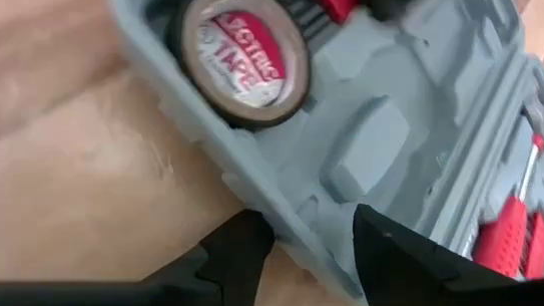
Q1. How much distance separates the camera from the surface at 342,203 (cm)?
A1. 10.9 cm

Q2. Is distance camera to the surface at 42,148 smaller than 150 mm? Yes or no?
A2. Yes

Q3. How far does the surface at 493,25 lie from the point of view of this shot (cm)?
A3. 17.4 cm

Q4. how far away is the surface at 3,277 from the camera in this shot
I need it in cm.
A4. 6.7 cm

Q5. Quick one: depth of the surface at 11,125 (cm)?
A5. 7.0 cm

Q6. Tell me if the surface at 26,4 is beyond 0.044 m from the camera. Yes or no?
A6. Yes

